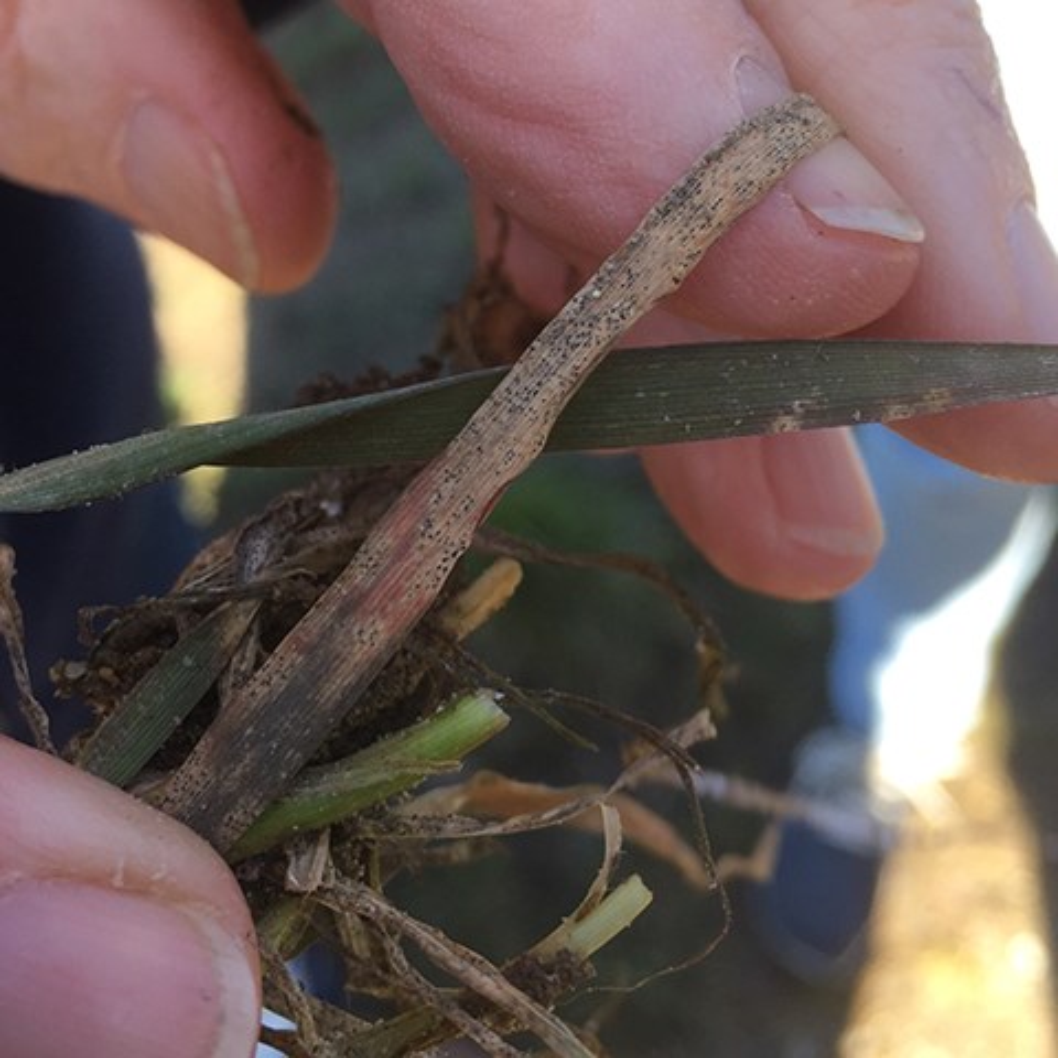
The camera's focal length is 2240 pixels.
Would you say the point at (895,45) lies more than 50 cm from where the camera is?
Yes.
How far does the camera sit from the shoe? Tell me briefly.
From where the picture was taken, the shoe is about 179.5 cm away.
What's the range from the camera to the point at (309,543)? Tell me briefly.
The point at (309,543) is at a depth of 88.3 cm.
